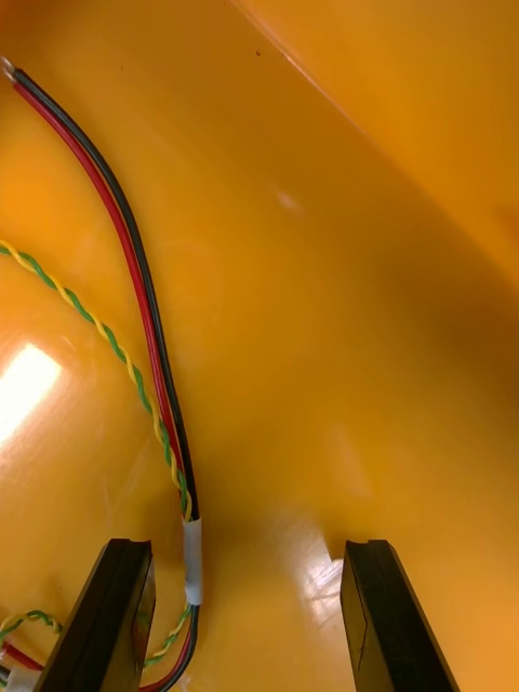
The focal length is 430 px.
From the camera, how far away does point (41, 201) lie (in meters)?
0.09

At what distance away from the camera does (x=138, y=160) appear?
0.276ft

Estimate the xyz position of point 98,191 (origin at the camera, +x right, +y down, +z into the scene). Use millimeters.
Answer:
(-30, -31, 85)

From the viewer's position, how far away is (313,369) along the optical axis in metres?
0.10

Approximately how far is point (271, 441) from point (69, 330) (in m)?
0.05

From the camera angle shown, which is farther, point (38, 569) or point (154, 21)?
point (38, 569)

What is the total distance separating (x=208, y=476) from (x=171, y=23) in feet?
0.31

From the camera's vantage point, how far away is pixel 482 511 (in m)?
0.10

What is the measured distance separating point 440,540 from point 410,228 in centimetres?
7.8

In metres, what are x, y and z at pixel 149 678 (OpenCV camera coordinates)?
(-0.028, 0.093, 0.118)

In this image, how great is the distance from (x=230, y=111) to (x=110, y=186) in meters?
0.03

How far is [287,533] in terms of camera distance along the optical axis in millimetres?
107

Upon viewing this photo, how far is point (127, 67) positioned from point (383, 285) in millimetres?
66

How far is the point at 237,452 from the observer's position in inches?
3.97

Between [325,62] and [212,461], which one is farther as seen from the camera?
[212,461]

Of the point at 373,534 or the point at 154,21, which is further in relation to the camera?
the point at 373,534

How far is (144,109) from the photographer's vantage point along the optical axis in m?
0.08

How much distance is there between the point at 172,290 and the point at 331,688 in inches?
4.72

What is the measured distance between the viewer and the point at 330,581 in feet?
0.36

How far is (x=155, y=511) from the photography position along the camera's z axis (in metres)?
0.10

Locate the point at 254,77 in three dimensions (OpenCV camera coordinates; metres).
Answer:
(0.001, -0.051, 0.081)
